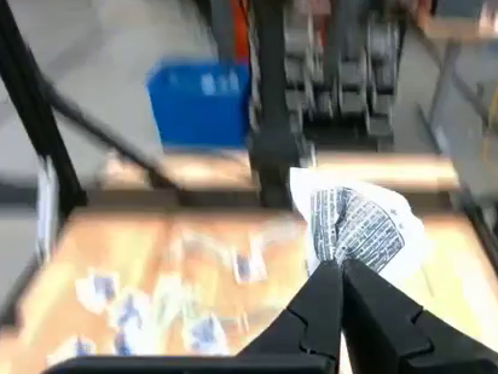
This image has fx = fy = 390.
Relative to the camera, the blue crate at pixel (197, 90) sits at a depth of 87.6 in.
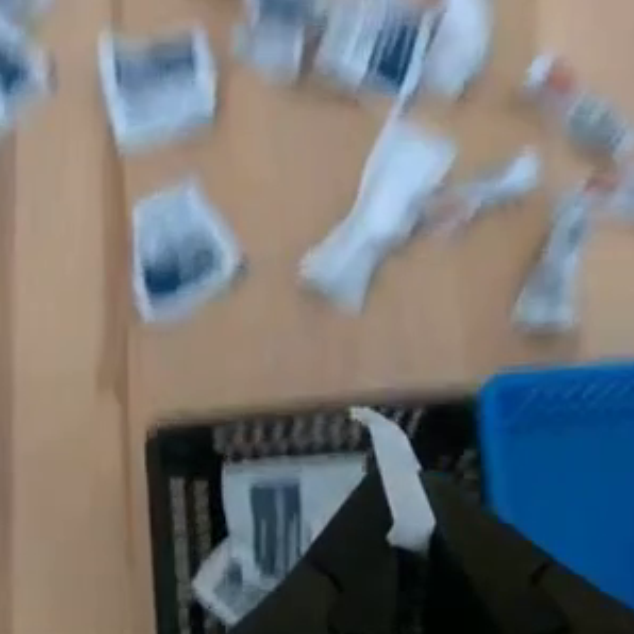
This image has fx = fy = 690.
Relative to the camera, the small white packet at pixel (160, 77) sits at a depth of 11.9 in.
